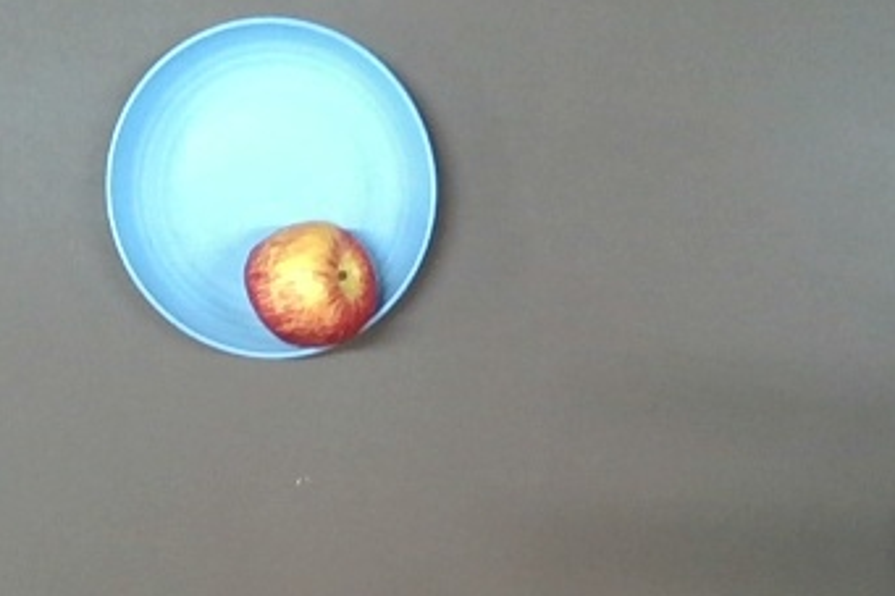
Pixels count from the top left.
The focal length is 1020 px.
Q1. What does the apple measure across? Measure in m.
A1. 0.073 m

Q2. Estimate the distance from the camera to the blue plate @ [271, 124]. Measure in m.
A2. 0.618 m

